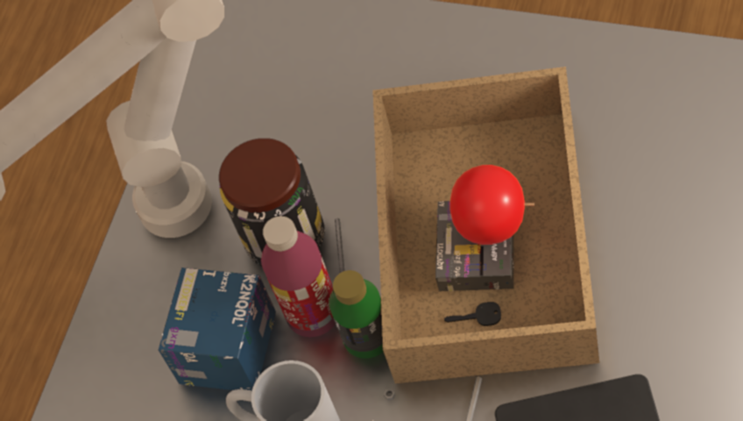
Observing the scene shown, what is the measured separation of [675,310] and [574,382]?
123 mm

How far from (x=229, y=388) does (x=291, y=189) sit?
0.211 meters

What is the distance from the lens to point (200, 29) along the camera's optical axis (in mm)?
1501

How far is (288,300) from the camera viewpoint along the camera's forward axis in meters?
1.595

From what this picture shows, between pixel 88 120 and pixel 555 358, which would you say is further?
pixel 88 120

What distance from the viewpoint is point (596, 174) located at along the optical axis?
67.06 inches

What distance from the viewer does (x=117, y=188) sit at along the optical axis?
2.677 metres

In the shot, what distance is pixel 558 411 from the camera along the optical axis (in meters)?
1.566

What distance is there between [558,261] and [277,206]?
289 mm

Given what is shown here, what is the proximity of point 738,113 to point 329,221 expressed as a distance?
0.440 meters

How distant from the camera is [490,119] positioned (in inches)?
68.85

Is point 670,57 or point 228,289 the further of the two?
point 670,57

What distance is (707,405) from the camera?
1554 mm

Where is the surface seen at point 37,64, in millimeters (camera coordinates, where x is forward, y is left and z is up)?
(2837, 575, 251)

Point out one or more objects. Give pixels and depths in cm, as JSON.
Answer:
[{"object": "jar", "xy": [267, 192], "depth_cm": 160.1}]

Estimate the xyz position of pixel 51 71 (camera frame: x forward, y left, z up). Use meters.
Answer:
(1.559, 0.302, 0.131)

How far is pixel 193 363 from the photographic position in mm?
1602
